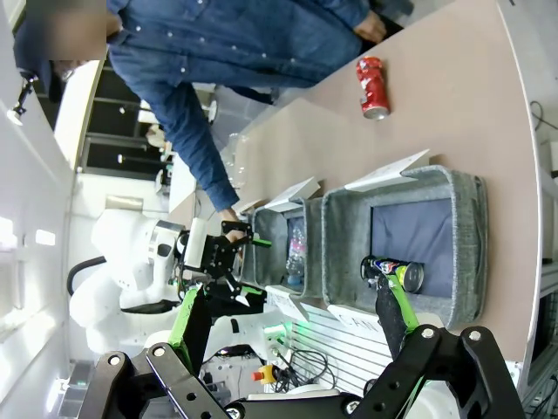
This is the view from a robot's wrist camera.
Q1. Is point (62, 275) nearer to the camera than point (285, 261), or the other way round?
A1. point (285, 261)

Q2. Is point (60, 170) nearer to the camera than point (426, 51), or the other way round?
A2. point (426, 51)

Q3. Is point (37, 186) nearer to the camera than point (139, 253), or the other way round?
A3. point (139, 253)

Q4. From the viewpoint of this shot, is point (135, 115) under 2.5 m away? Write 1 for yes and 0 for no.
A4. 0

Q5. Work out how far point (62, 275) is from point (37, 186).
A5. approximately 2.12 m

Q6. How far does point (426, 51) sit from point (139, 253)?
A6. approximately 0.66 m

Q7. If I drew a straight line from point (285, 261) to point (135, 115), how long would it be?
A7. approximately 6.34 m

